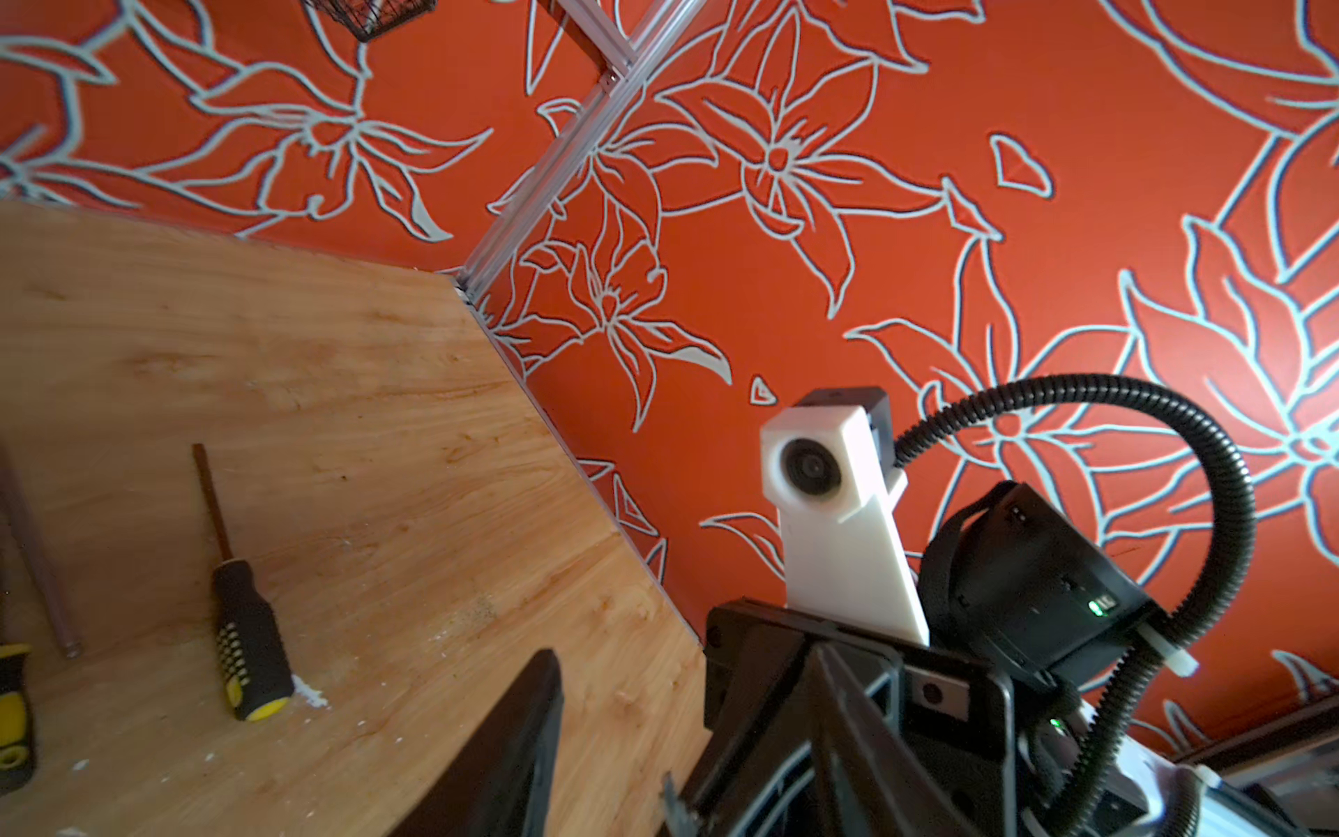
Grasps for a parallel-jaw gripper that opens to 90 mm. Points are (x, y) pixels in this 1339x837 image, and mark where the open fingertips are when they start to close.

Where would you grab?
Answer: [[188, 658], [285, 629]]

